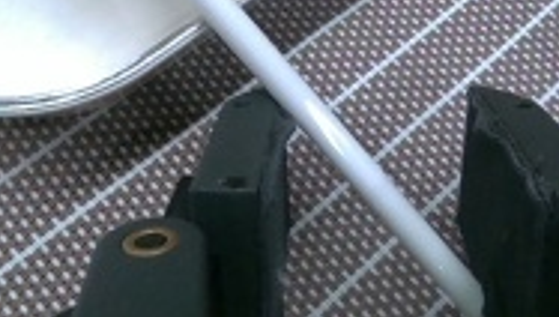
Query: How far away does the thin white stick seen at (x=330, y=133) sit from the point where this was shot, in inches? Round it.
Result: Around 3 in.
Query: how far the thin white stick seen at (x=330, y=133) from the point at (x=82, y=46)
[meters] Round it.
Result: Straight line: 0.05 m.
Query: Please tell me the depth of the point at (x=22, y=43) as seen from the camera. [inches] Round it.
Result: Roughly 5 in.
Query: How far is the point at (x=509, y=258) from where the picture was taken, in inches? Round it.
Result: Around 3 in.
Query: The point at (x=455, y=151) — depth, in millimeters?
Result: About 116 mm.
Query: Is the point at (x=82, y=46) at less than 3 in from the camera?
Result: Nope
